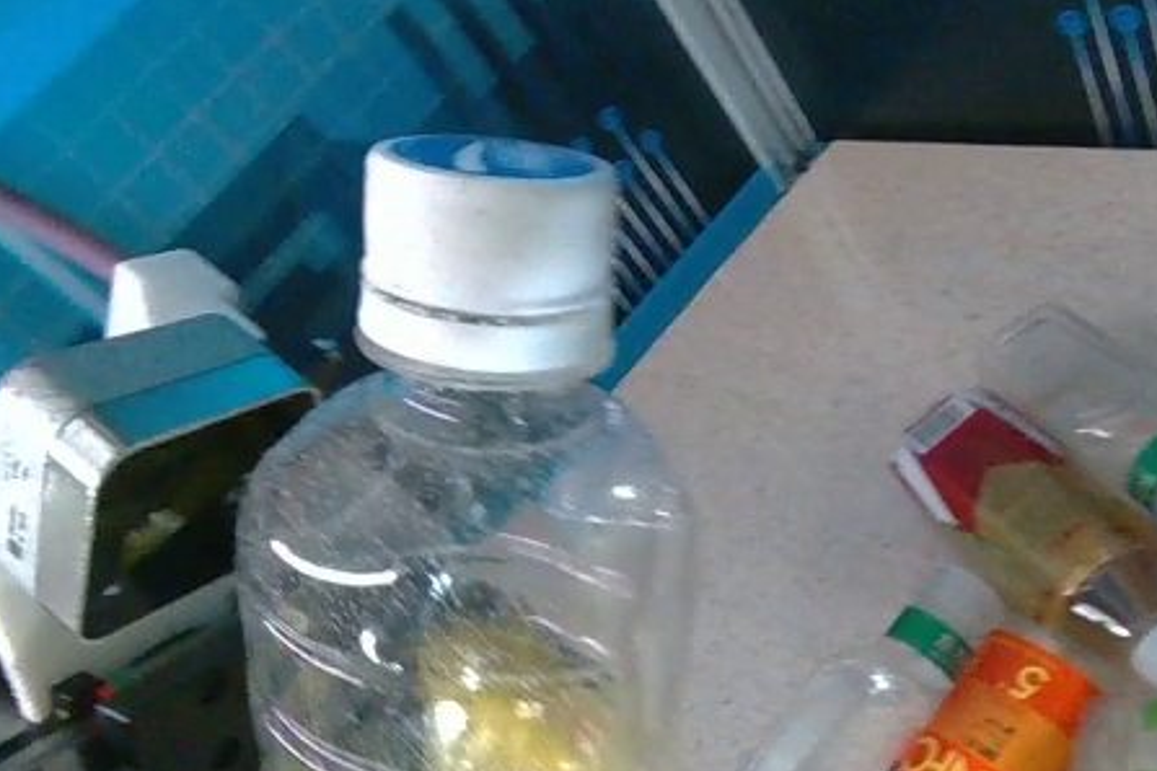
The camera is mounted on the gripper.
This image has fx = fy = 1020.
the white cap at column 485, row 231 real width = 29 mm.
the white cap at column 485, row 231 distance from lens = 113 mm.
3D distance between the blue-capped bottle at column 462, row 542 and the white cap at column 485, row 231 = 39 mm.
